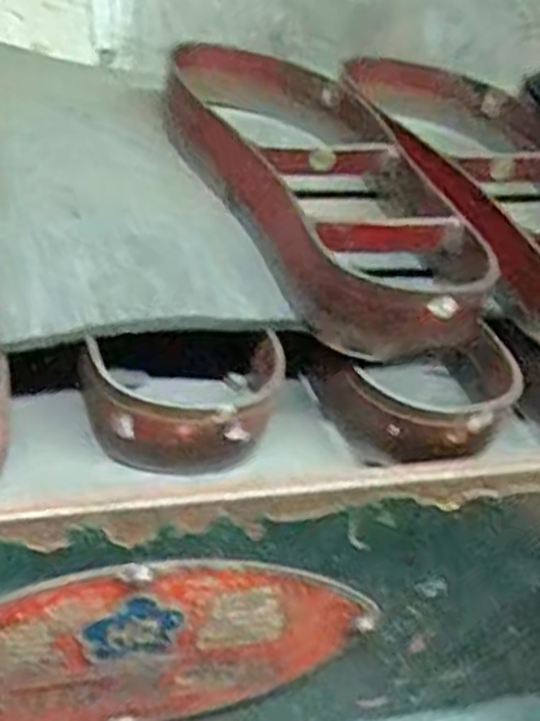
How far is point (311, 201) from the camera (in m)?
0.442
